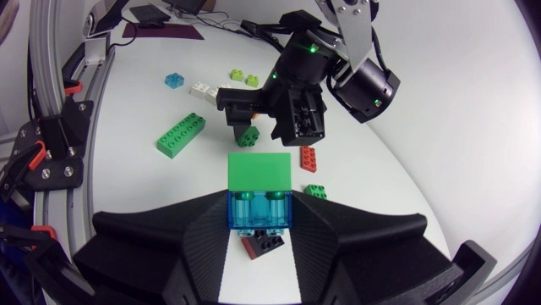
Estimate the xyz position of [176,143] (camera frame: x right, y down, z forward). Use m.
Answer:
(-0.128, 0.001, 0.265)

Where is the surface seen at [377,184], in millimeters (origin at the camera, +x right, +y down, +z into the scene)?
(305, 110, 441)

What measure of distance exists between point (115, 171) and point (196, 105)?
217 mm

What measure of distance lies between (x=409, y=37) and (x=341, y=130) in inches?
19.97

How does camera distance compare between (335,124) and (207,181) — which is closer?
(207,181)

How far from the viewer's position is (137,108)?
0.988ft

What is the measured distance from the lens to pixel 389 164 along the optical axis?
0.556 m

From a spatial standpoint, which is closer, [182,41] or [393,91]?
[393,91]

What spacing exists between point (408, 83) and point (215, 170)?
2.451 ft

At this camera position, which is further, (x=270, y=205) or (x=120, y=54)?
(x=120, y=54)

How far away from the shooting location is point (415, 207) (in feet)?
1.471

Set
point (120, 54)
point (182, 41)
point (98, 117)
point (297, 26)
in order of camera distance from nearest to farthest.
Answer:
point (297, 26) < point (98, 117) < point (120, 54) < point (182, 41)

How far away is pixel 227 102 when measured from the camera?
0.709ft

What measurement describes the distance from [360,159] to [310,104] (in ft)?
1.241

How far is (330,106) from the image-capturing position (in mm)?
675

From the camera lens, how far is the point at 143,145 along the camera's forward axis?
0.258m

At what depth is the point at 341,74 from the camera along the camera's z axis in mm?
179

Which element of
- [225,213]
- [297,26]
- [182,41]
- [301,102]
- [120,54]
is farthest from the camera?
[182,41]

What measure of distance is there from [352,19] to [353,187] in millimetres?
353

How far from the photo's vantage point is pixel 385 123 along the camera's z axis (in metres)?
0.675

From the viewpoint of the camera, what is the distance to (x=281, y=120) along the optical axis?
20.8 centimetres

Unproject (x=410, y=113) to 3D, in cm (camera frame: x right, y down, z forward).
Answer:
(57.0, -11.5, 57.9)

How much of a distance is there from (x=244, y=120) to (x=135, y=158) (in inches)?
6.72
